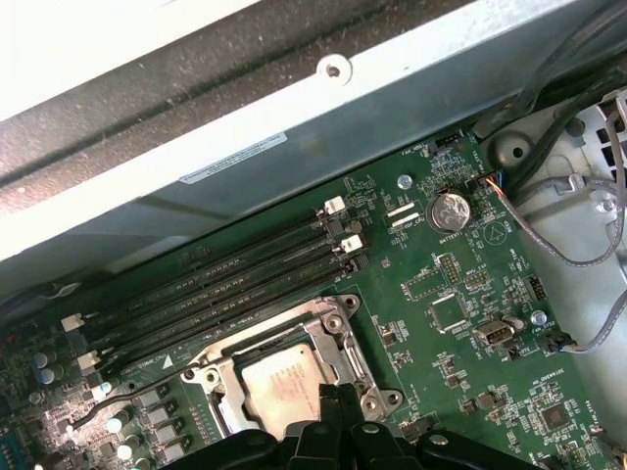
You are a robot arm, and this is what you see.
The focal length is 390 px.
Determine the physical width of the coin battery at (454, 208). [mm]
20 millimetres
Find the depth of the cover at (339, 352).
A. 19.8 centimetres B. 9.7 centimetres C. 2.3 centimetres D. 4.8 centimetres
A
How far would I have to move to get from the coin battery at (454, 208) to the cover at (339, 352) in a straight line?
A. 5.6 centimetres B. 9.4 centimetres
B
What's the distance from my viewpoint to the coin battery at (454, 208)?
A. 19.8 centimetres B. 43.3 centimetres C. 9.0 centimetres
A
